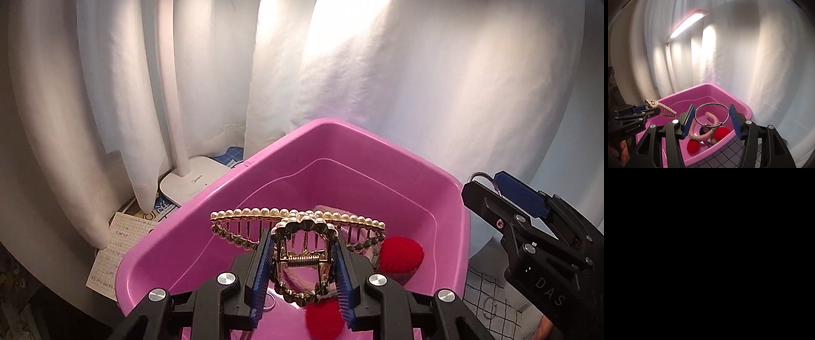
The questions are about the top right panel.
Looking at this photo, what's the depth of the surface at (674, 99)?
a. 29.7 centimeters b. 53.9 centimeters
a. 29.7 centimeters
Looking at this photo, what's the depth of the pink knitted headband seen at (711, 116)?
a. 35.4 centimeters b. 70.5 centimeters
a. 35.4 centimeters
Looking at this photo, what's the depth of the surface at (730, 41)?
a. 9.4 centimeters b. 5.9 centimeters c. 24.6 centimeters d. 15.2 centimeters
c. 24.6 centimeters
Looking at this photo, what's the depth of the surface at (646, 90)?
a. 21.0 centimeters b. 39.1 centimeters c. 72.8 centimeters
b. 39.1 centimeters
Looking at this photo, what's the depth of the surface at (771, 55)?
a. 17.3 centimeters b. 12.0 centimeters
b. 12.0 centimeters
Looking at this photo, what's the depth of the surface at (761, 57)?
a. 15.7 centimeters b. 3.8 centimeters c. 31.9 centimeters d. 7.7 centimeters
a. 15.7 centimeters
